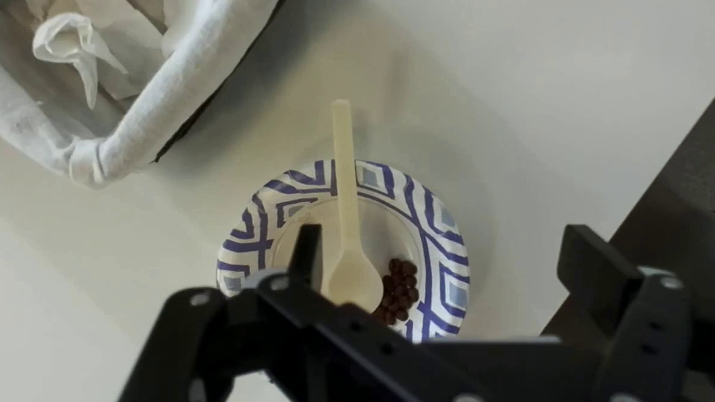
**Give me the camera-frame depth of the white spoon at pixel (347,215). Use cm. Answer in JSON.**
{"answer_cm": 27.0}

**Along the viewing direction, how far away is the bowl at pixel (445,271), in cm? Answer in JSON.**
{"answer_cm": 27.1}

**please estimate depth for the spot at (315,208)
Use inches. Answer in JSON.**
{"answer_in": 11.3}

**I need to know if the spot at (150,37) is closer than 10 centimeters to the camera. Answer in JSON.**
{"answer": false}

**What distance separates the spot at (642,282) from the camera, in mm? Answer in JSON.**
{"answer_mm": 119}

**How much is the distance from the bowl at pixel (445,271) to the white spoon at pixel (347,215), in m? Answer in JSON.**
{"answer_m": 0.069}

